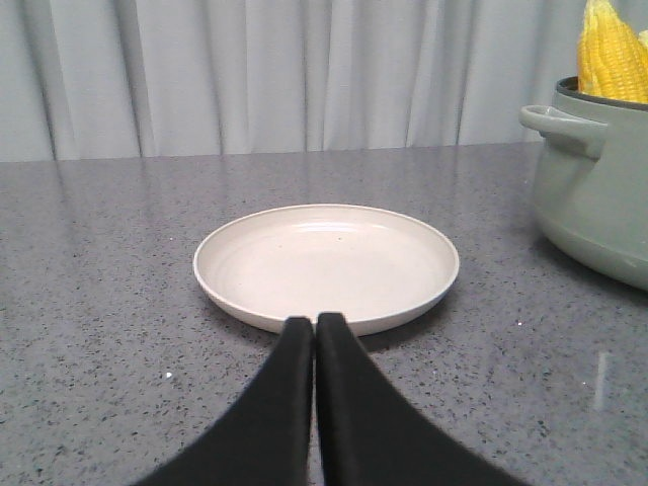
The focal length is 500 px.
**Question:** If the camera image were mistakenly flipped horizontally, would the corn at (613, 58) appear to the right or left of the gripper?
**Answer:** Left

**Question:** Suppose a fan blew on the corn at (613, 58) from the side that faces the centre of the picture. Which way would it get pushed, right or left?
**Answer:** Right

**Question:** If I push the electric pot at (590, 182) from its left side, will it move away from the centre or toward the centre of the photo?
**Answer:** Away from the centre

